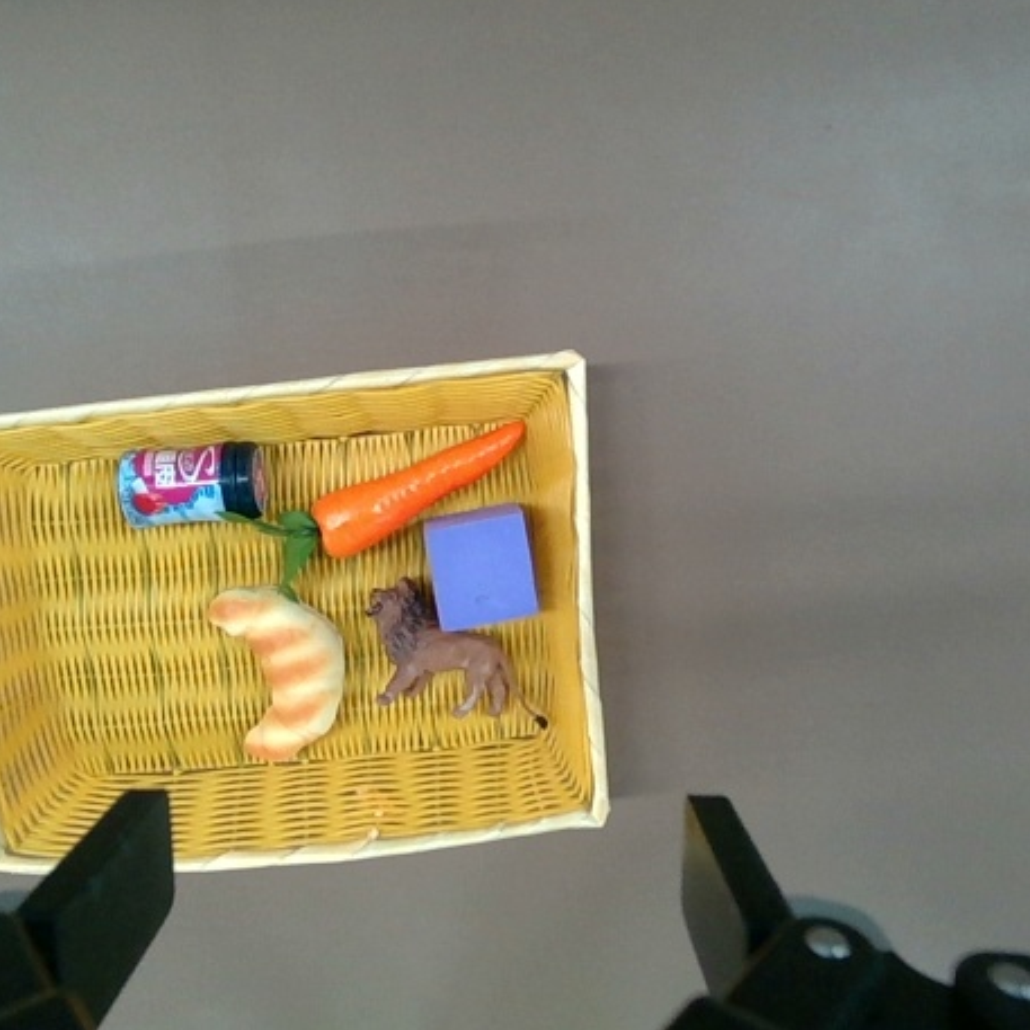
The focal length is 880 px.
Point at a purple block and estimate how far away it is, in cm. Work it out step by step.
Location: (483, 569)
Edge pixels: (471, 510), (494, 625)
Apparent size = sqrt((494 - 471)**2 + (625 - 510)**2) = 117 px
Real size ~ 6.9 cm
Distance from the camera = focal length * real size / apparent size = 880 * 6.9 / 117 = 51.9 cm
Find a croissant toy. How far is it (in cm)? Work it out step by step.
Location: (280, 670)
Edge pixels: (265, 590), (306, 744)
Apparent size = sqrt((306 - 265)**2 + (744 - 590)**2) = 159 px
Real size ~ 10.3 cm
Distance from the camera = focal length * real size / apparent size = 880 * 10.3 / 159 = 57.0 cm
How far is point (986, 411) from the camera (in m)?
0.570
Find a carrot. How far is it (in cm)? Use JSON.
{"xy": [418, 490], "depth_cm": 53.4}
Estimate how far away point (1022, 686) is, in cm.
60.0
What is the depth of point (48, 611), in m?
0.568
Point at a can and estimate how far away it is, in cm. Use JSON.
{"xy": [185, 485], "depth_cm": 51.0}
